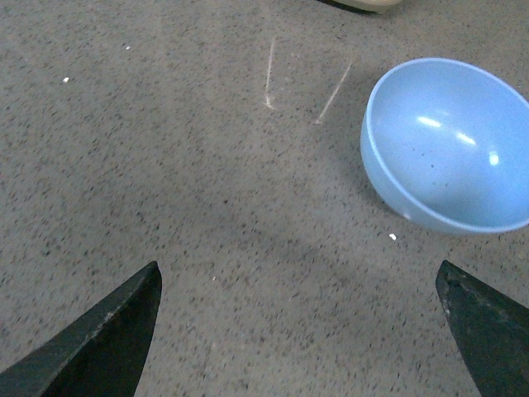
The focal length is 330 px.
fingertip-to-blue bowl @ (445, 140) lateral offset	right 146 mm
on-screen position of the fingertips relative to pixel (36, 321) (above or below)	above
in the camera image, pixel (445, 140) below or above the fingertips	above
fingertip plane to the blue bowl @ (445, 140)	192 mm
